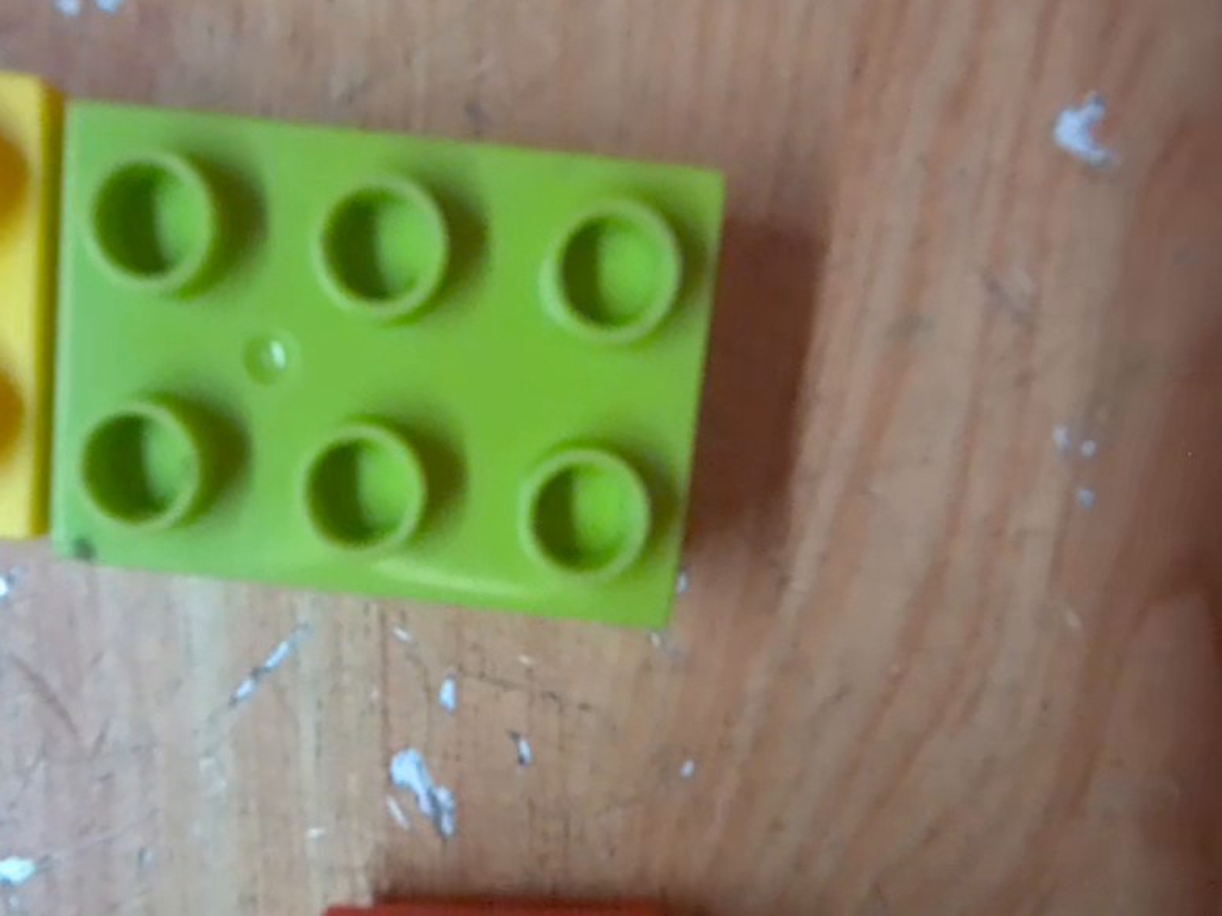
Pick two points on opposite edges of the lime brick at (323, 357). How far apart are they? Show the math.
Physical size ≈ 4.8 cm
Edges: (58, 327), (697, 401)
Size in the image = √((697 − 58)² + (401 − 327)²) = 643 px
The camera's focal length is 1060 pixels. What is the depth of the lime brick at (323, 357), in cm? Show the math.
Depth = focal length × physical size / size in the image = 1060 × 4.8 / 643 = 7.9 cm
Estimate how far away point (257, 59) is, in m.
0.09
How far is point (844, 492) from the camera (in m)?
0.10
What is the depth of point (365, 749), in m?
0.10
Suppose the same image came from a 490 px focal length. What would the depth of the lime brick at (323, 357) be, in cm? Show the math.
Depth = focal length × physical size / size in the image = 490 × 4.8 / 643 = 3.7 cm
